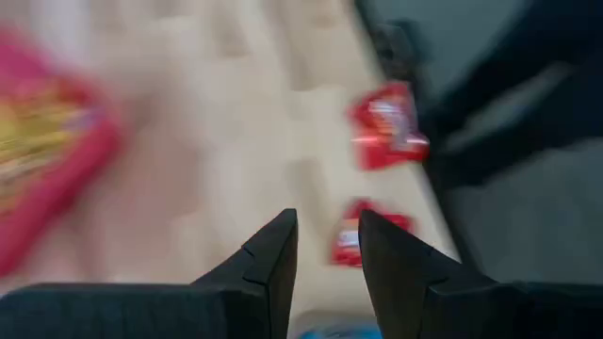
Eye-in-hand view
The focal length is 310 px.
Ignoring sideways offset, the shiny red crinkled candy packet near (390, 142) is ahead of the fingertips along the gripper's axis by 20.7 centimeters.
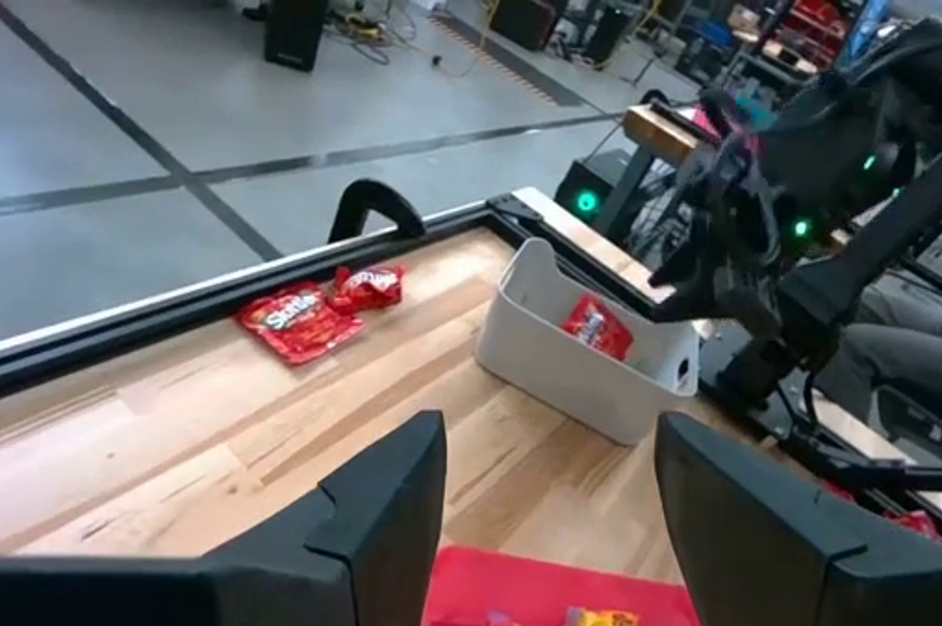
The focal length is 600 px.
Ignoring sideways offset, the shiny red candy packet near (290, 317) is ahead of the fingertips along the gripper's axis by 36.6 centimeters.
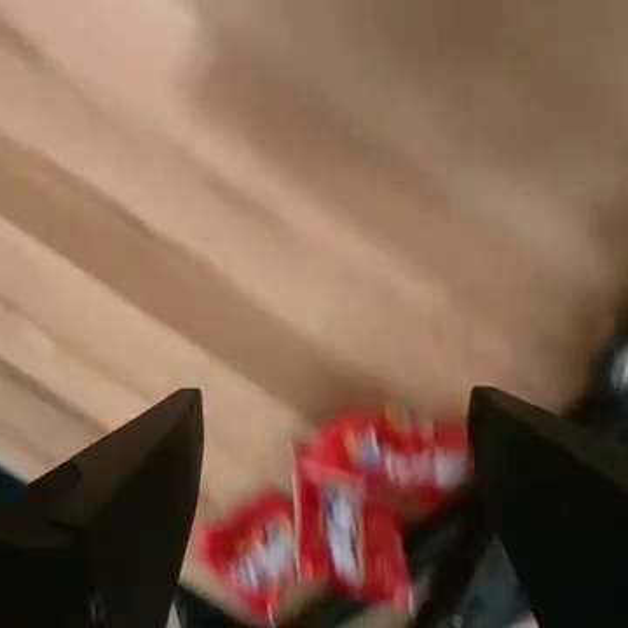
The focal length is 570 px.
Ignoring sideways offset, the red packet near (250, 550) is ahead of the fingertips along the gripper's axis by 16.2 centimeters.
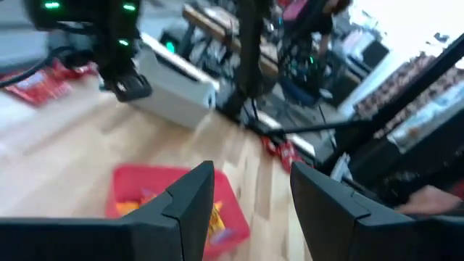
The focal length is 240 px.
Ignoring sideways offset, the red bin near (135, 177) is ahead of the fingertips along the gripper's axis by 19.7 centimeters.
